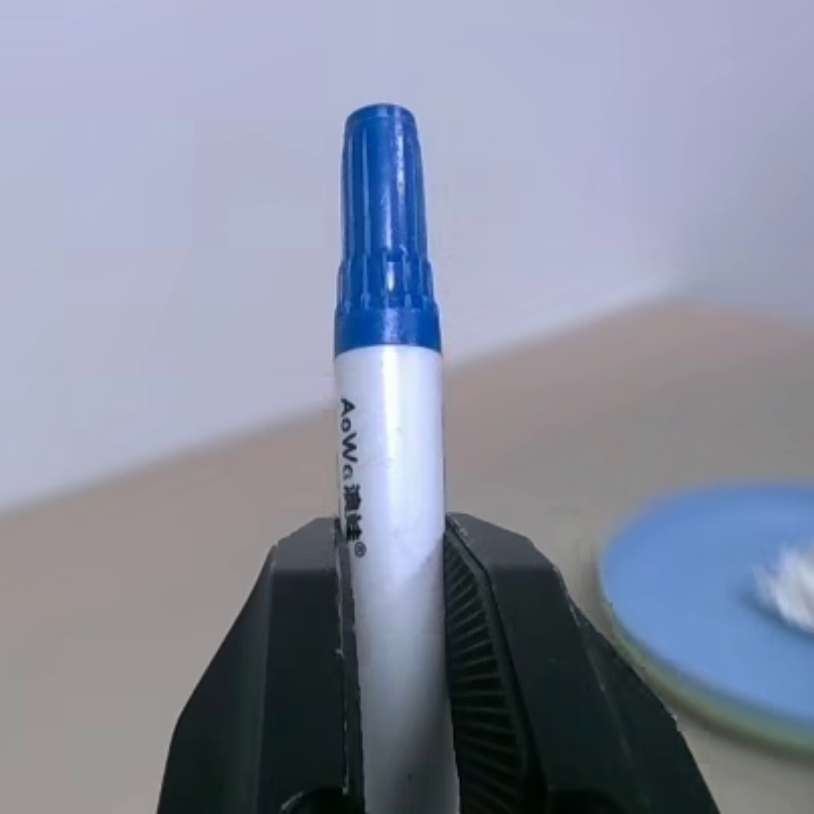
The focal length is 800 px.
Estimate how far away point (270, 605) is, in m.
0.072
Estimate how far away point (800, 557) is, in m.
0.413
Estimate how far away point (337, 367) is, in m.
0.101
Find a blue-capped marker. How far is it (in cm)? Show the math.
Position in the image: (387, 313)
Edges: (344, 533), (444, 529)
Size in the image = sqrt((444 - 344)^2 + (533 - 529)^2) = 100 px
Real size: about 1.2 cm
Distance = focal length * real size / size in the image = 800 * 1.2 / 100 = 9.6 cm
